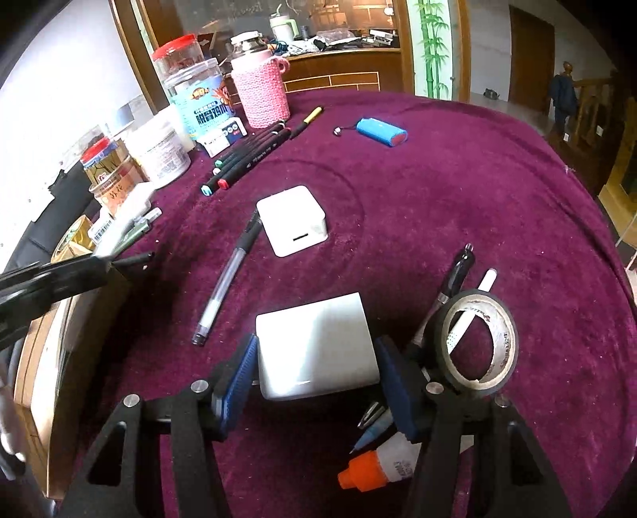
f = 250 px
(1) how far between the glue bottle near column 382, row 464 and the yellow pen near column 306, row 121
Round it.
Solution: roughly 42 cm
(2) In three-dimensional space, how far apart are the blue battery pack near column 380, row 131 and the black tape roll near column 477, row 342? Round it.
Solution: roughly 27 cm
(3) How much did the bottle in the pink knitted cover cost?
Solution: The photo can't tell me what that bottle cost.
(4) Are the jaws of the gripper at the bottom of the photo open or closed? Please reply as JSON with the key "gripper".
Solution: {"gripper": "open"}
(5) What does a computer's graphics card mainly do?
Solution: It mainly does the calculations needed to draw images and video on the screen.
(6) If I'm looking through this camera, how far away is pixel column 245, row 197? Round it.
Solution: roughly 25 cm
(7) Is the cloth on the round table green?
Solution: No, the cloth is a deep purple-maroon.
